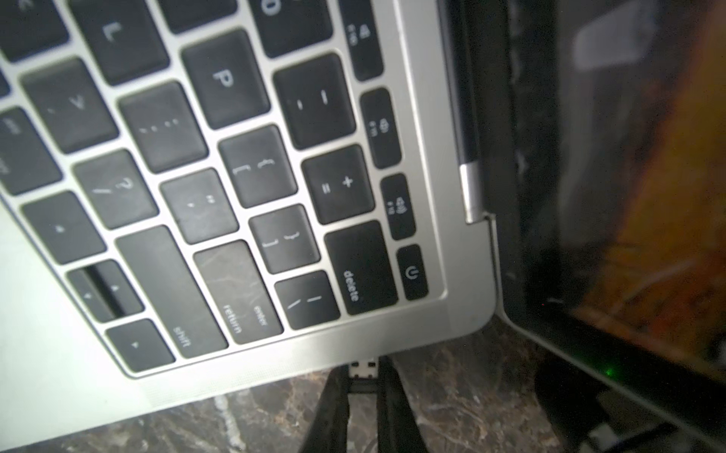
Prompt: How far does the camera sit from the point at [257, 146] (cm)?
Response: That's 6.3 cm.

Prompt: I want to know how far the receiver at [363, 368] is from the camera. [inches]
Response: 3.5 in.

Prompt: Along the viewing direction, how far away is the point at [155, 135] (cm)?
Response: 6.1 cm or so.

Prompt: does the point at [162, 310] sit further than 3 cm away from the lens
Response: Yep

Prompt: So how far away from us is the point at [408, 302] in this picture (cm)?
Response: I'd estimate 7.9 cm.

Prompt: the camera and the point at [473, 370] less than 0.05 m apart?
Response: Nope

